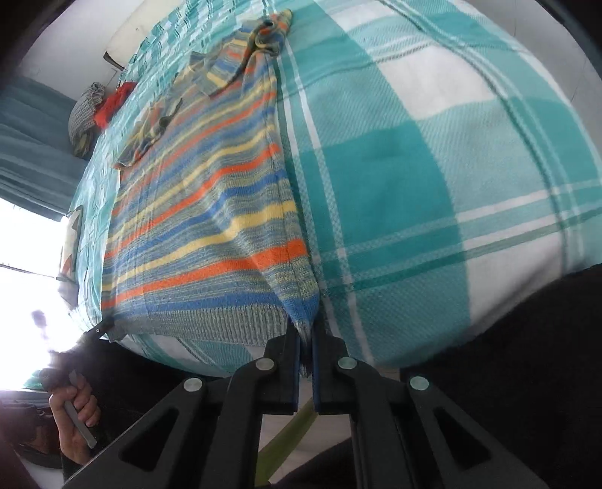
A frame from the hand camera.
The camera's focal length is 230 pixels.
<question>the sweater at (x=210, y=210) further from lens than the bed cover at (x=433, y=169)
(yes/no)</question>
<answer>yes</answer>
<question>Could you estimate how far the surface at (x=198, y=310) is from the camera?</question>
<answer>6.1 inches</answer>
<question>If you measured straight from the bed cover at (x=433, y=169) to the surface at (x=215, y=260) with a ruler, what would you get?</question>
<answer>5.8 inches</answer>
